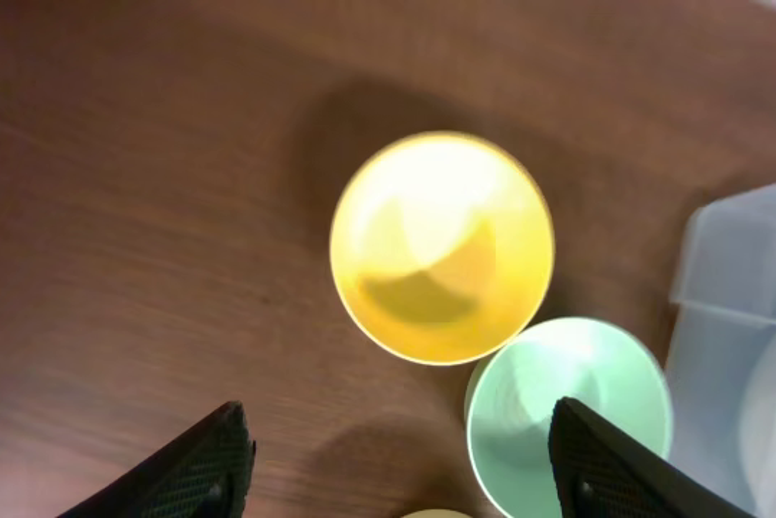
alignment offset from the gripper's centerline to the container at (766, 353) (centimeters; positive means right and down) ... [+23.5, +11.4]
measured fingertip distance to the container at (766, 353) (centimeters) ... 31.3
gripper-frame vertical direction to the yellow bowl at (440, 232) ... down
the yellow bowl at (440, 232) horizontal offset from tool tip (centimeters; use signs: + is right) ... +2.2
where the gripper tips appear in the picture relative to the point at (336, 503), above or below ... above
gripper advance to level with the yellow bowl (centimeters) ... 20.3
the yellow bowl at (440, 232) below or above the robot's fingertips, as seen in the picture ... above
